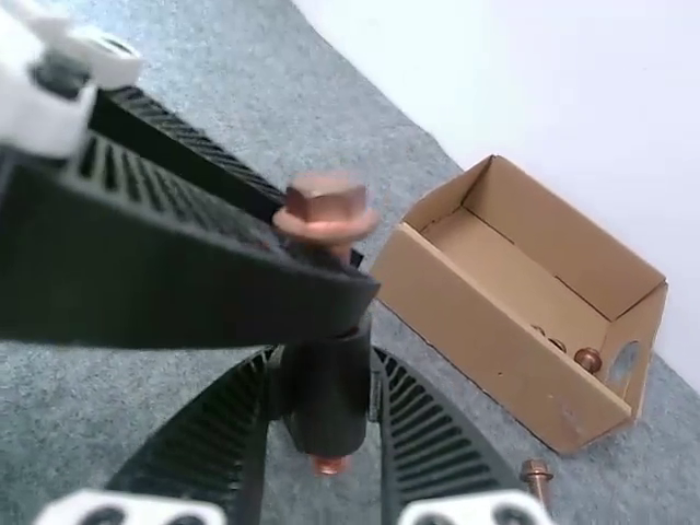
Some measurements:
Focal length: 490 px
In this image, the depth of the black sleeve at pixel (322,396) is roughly 120 millimeters.
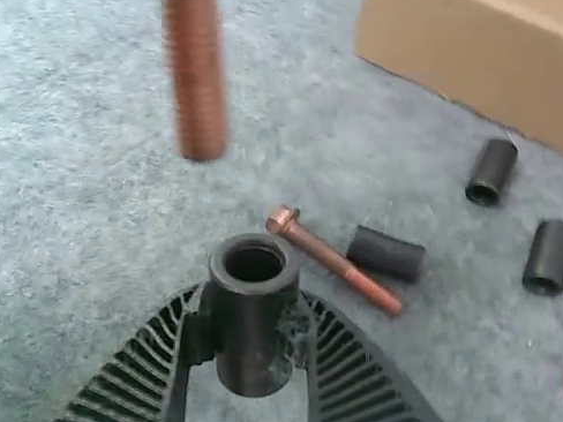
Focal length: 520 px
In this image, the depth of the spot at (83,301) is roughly 243 millimeters.
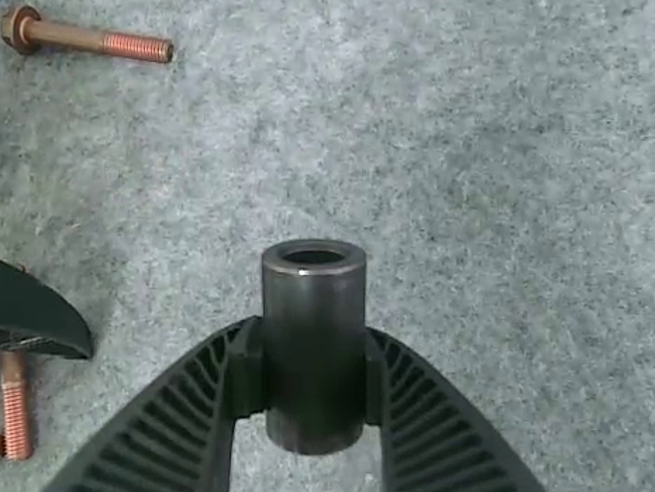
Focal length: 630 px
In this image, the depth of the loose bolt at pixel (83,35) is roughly 271 millimeters.
